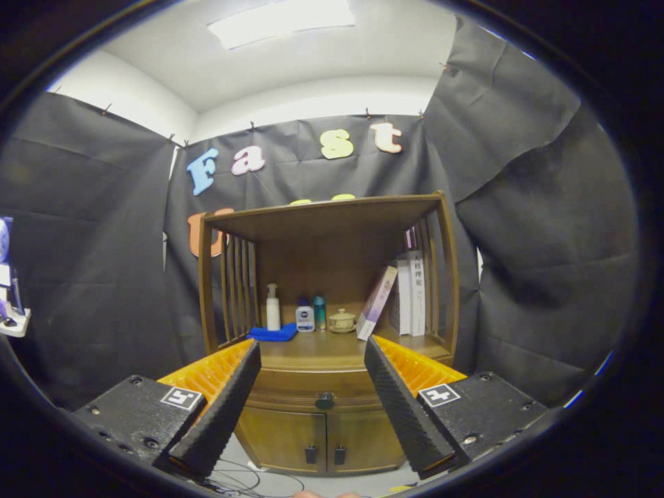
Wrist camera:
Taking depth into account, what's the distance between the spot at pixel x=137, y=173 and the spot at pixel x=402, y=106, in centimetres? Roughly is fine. 225 centimetres
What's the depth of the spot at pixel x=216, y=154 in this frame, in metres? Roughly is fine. 1.36 metres
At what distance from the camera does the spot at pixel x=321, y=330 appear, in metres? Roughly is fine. 0.71 metres
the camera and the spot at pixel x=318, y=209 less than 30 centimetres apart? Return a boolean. false
